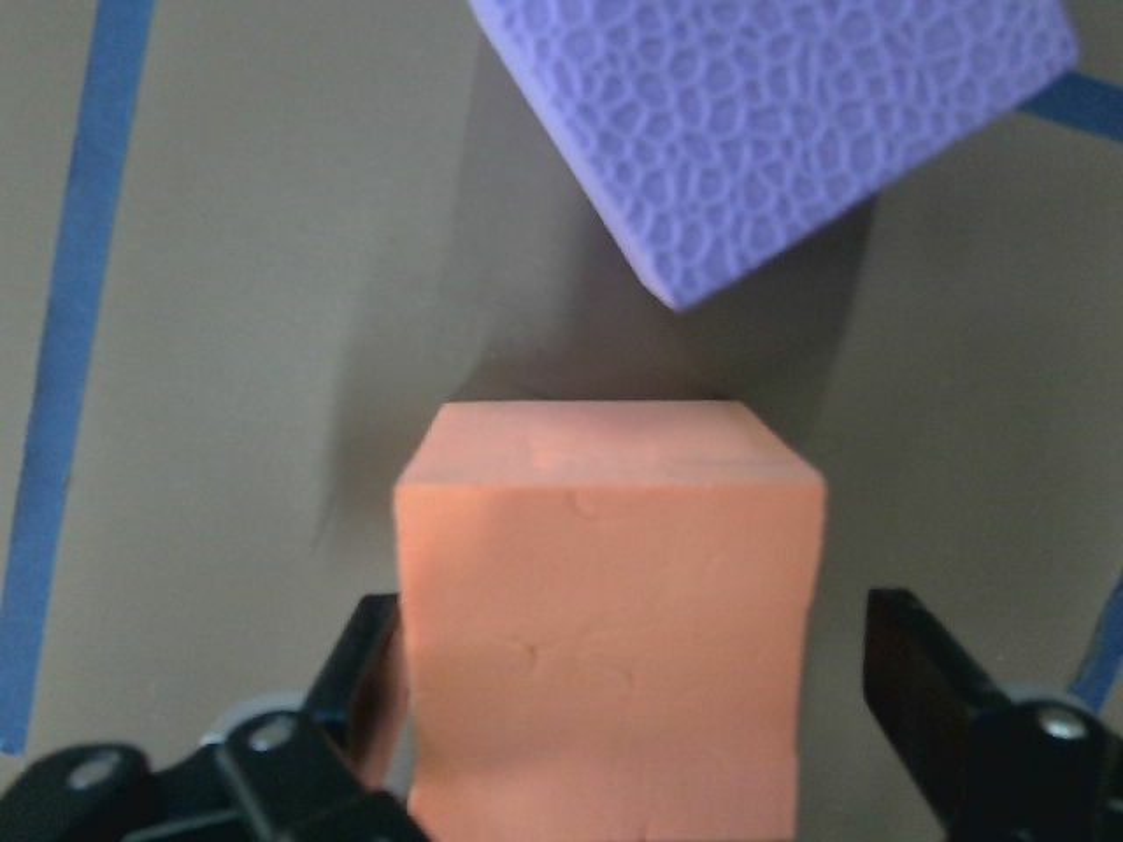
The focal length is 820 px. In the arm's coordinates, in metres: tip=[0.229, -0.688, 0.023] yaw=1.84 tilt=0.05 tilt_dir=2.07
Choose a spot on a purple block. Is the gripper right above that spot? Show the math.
Purple block: at (720, 127)
Going straight down, the gripper lands at: (635, 617)
Error right in the picture ≈ 0.007 m
Error up in the picture ≈ 0.084 m
Picture right, in the arm's axes = (cos(yaw), sin(yaw)) = (cos(1.84), sin(1.84)) = (-0.266, 0.964)
Picture up, in the arm's axes = (-sin(yaw), cos(yaw)) = (-0.964, -0.266)
Move = error right · picture right + error up · picture up = 0.007 · (-0.266, 0.964) + 0.084 · (-0.964, -0.266) = (-0.083, -0.016) m
Goal = tip + move = (0.229, -0.688) + (-0.083, -0.016) = (0.146, -0.704) m
Length of the move = √((-0.083)² + (-0.016)²) = 0.085 m
Lined up (within 0.02 m)? 0.085 ≥ 0.02, so no
